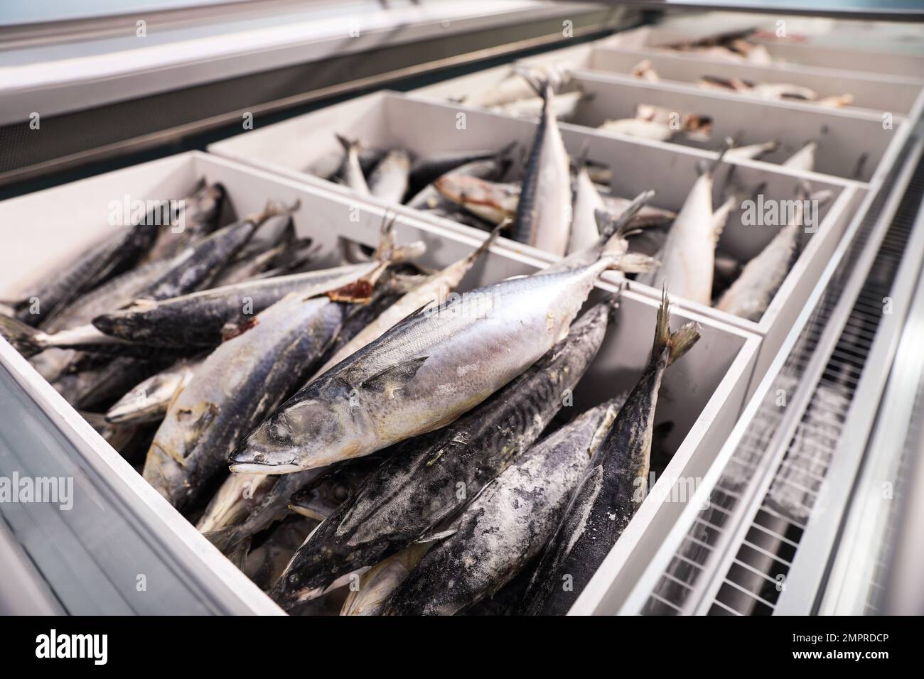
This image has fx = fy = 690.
object width the silver fish seen at (419, 372) (cm): 7.2
